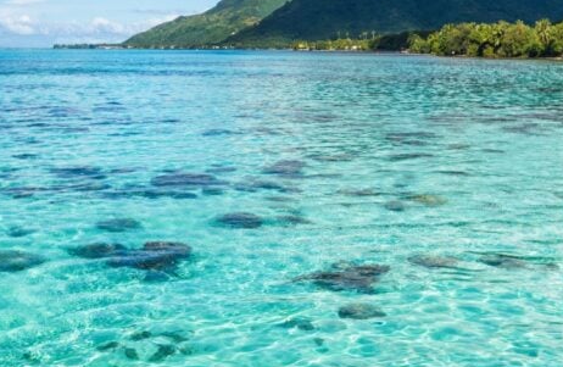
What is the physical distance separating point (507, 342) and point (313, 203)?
37.8 feet

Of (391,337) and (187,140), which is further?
(187,140)

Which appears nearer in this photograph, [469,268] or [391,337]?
[391,337]

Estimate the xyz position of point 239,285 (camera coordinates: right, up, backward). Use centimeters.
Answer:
(-100, -242, -1643)

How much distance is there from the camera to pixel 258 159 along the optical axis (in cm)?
3333

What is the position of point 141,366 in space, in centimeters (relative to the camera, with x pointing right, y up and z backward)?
(-252, -330, -1247)

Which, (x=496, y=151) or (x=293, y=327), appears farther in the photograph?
(x=496, y=151)

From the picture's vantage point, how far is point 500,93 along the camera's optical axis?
75.1 metres

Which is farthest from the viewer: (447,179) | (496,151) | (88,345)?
(496,151)

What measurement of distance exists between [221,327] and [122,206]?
10.6 m

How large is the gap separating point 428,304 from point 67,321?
25.3 feet

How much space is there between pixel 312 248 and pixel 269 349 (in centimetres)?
611

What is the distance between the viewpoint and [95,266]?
57.9ft

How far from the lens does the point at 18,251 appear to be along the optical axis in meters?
18.7

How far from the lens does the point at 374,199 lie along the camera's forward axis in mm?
24859

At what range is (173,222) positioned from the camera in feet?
71.4

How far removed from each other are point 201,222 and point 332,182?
7.65 m

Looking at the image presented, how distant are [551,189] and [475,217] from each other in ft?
19.5

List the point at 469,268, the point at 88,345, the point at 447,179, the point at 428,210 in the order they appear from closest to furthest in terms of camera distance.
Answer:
the point at 88,345, the point at 469,268, the point at 428,210, the point at 447,179

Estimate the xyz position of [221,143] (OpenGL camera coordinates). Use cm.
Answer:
(-339, 225, -3894)

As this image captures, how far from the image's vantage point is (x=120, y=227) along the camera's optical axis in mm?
21134

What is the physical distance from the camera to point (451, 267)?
1750cm

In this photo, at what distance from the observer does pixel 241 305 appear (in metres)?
15.3
